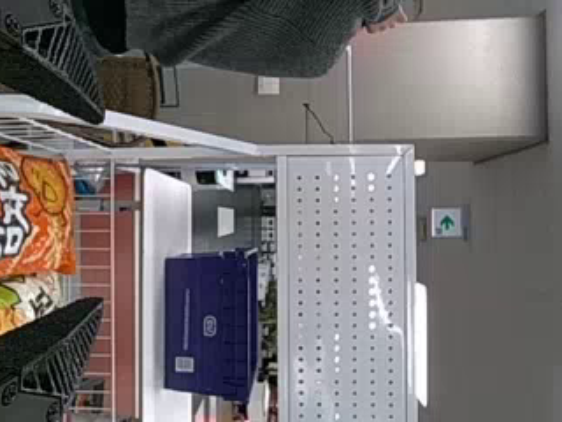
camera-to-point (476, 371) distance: 2.95 m
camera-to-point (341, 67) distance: 2.24 m
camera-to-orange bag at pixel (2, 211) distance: 0.36 m
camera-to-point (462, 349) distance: 3.17 m
